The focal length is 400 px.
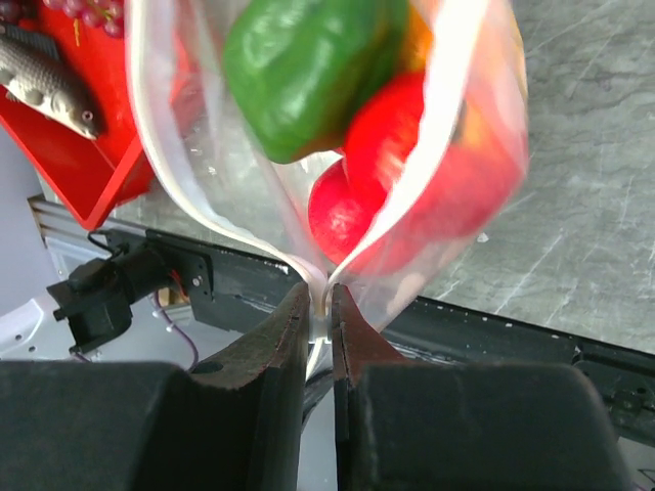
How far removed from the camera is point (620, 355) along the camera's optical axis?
32.5 cm

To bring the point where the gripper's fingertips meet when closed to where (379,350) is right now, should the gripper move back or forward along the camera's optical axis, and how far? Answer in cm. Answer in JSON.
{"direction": "back", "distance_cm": 6.4}

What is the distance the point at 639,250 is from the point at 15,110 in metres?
0.66

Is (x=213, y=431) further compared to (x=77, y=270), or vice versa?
(x=77, y=270)

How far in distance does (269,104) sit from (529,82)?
20.2cm

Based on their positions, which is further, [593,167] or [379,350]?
[593,167]

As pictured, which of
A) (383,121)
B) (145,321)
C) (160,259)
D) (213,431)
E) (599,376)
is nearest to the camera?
(213,431)

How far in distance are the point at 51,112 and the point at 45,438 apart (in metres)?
0.56

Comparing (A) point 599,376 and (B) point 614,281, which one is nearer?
(B) point 614,281

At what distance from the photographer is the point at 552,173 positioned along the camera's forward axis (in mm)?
295

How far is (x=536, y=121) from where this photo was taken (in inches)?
11.27

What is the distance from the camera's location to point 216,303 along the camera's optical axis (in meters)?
0.54

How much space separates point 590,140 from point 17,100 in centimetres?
61.1

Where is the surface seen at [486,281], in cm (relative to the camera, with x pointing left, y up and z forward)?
(-13.3, -3.4, 35.4)

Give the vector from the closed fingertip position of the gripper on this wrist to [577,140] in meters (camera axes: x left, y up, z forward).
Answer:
(-0.175, 0.091, 0.130)

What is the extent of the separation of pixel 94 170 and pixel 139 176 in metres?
0.09

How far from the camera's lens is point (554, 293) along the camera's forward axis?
0.33 metres

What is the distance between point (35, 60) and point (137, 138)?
20.4cm

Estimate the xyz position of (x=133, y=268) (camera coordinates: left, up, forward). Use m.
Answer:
(0.256, -0.032, 0.507)

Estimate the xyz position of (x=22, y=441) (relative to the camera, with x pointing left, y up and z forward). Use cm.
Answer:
(2.4, -1.5, 3.0)

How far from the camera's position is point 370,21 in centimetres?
15.7

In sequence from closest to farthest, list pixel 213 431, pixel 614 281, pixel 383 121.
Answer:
pixel 213 431
pixel 383 121
pixel 614 281

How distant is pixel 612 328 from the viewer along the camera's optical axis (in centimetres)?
32.0

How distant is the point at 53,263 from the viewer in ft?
2.39

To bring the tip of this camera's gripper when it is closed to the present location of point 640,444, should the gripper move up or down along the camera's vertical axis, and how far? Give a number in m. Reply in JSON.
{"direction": "down", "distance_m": 0.152}

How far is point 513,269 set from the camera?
339 mm

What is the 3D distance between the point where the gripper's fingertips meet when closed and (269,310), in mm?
359
